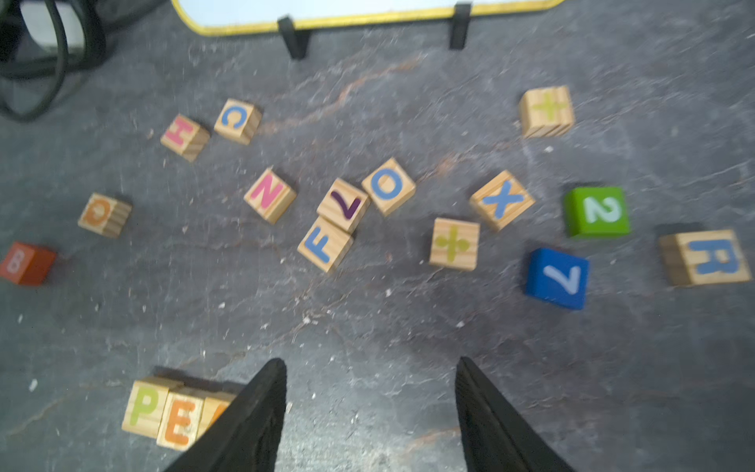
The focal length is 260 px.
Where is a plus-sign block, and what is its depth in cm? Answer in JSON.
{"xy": [546, 110], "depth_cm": 19.6}
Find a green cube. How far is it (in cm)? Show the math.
Location: (596, 212)
Opposite edges: (597, 187), (597, 237)
Apparent size = 237 - 187 = 50 px
True size ~ 3.2 cm
Distance from the camera = focal length * true size / apparent size = 260 * 3.2 / 50 = 16.6 cm
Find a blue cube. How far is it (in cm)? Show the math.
Location: (557, 281)
Opposite edges: (552, 302), (564, 253)
Apparent size = sqrt((564 - 552)**2 + (302 - 253)**2) = 50 px
True size ~ 3.1 cm
Distance from the camera = focal length * true size / apparent size = 260 * 3.1 / 50 = 16.1 cm
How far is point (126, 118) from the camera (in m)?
0.279
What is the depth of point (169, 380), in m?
0.200
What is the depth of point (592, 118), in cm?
20.5
